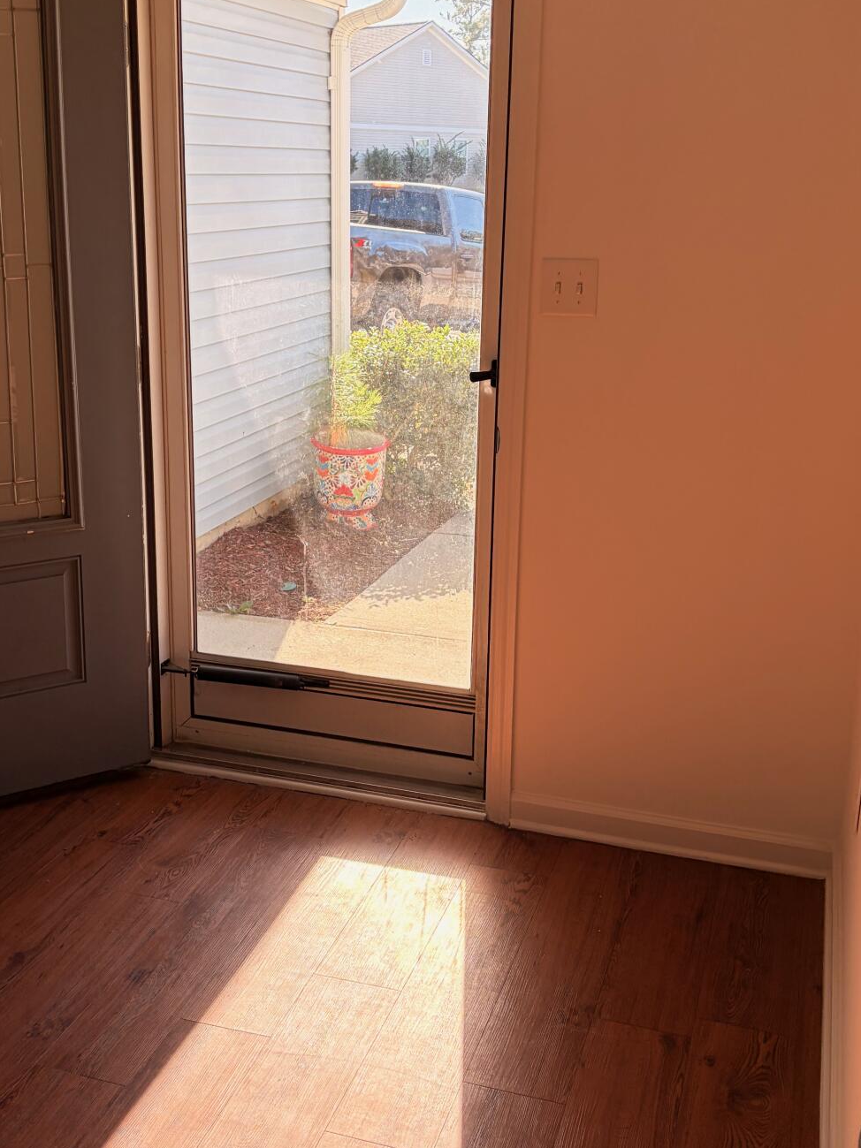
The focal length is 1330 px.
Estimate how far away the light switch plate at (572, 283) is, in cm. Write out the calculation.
Edge pixels: (569, 257), (569, 314)
True size ≈ 12.3 cm
Size in pixels = 314 - 257 = 57 px
Distance = focal length · true size / size in pixels = 1330 · 12.3 / 57 = 287.0 cm
